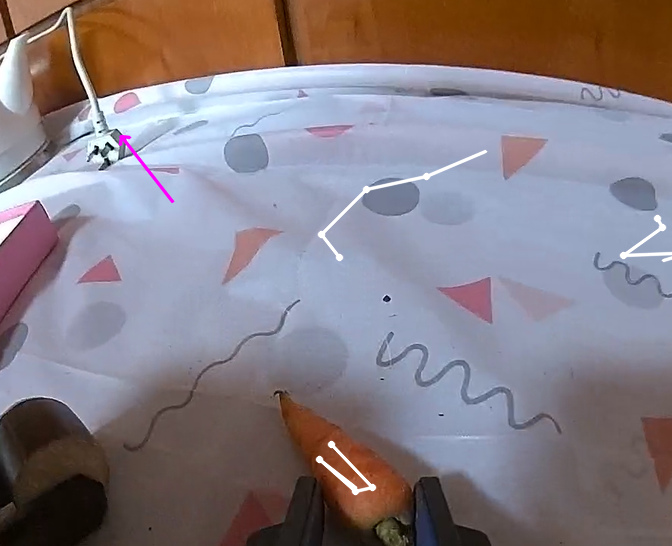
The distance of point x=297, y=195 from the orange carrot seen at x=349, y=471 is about 0.174 metres.
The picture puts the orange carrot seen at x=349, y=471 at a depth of 0.108 metres.
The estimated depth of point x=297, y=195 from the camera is 0.254 metres.
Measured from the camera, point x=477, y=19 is 0.336 metres away.
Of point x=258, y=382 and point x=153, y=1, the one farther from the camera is point x=153, y=1.
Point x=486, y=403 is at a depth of 0.138 metres.
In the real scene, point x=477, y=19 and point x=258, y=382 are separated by 0.340 metres, point to point.
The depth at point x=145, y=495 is 0.124 metres.
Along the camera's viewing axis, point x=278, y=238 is 0.223 metres out.
